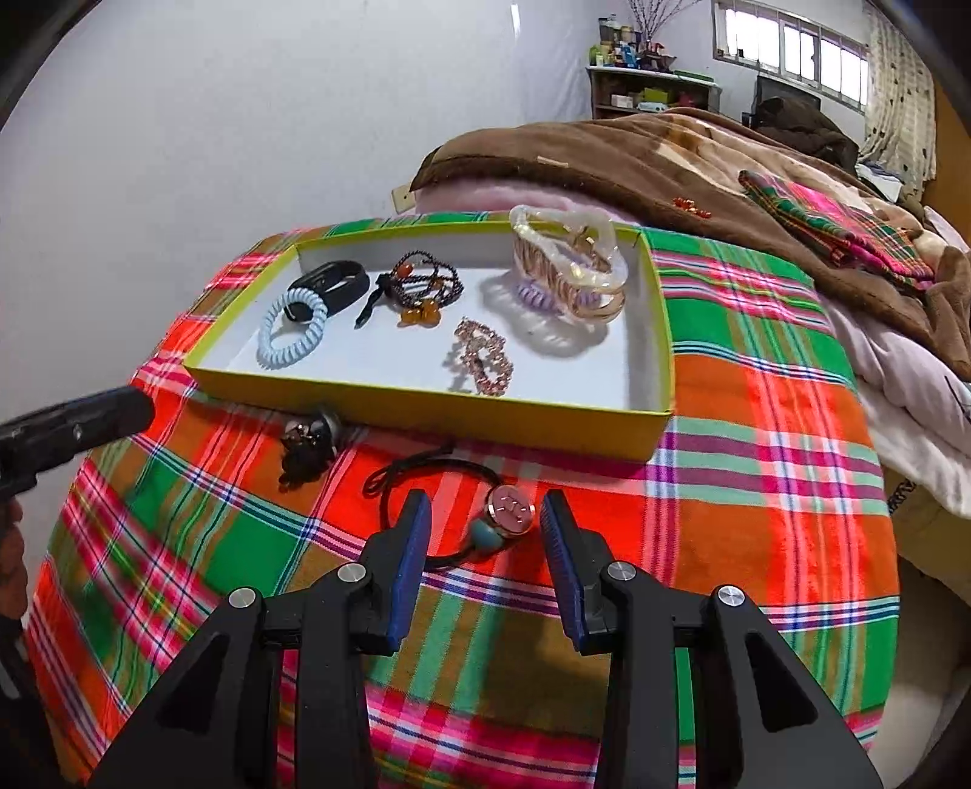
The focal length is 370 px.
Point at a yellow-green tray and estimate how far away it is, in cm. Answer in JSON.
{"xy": [425, 413], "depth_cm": 15.1}
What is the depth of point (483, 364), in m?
0.19
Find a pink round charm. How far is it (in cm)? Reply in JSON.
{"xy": [510, 510], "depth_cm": 13.1}
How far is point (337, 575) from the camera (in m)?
0.07
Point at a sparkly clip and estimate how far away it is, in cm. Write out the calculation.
Position in the image: (483, 358)
Edge pixels: (465, 369), (505, 342)
Size in pixels = sqrt((505 - 465)^2 + (369 - 342)^2) = 48 px
Actual size ≈ 2.5 cm
Distance = focal length * actual size / size in pixels = 370 * 2.5 / 48 = 19.3 cm
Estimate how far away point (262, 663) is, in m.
0.05
